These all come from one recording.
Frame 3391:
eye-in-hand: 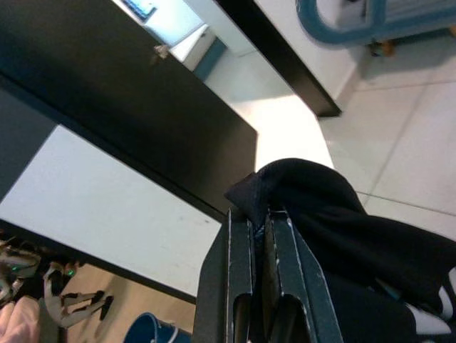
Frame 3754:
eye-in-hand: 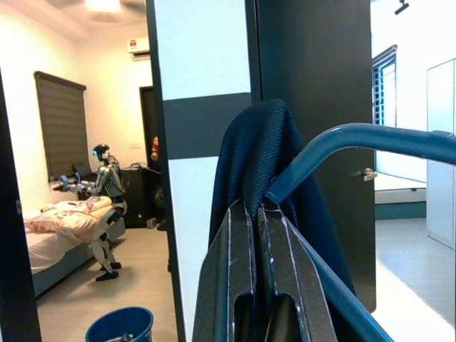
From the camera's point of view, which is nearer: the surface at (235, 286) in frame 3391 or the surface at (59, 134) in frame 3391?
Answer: Looks like the surface at (235, 286) in frame 3391.
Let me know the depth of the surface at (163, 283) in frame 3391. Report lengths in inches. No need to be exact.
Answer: Roughly 41 inches from the viewpoint.
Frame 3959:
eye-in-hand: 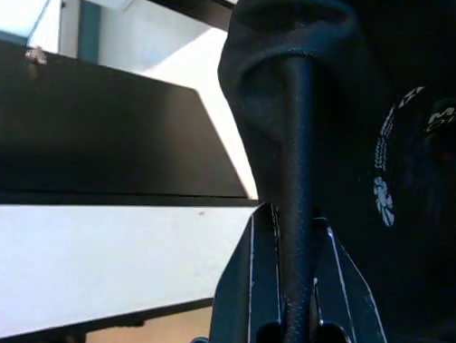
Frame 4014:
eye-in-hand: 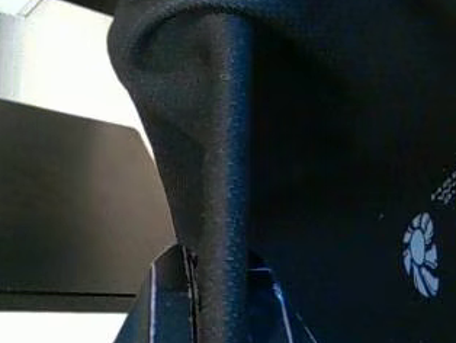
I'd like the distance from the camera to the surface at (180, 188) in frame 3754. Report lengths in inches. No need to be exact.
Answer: Estimated at 40 inches.
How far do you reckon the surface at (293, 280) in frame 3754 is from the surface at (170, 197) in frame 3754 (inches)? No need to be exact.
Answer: About 39 inches.
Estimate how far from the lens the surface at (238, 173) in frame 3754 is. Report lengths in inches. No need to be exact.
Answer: Roughly 4 inches.
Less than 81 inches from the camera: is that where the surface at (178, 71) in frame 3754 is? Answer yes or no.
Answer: yes
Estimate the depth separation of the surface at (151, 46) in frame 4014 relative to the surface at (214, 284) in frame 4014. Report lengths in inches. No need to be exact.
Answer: Close to 1 inch.
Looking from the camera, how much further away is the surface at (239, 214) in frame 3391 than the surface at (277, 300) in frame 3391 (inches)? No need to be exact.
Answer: Depth difference is 1 inch.
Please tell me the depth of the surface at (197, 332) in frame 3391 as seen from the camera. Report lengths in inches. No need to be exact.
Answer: 3 inches or so.
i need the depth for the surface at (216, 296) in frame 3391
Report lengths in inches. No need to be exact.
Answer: Looks like 3 inches.
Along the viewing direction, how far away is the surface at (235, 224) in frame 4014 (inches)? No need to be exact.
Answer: It's 3 inches away.
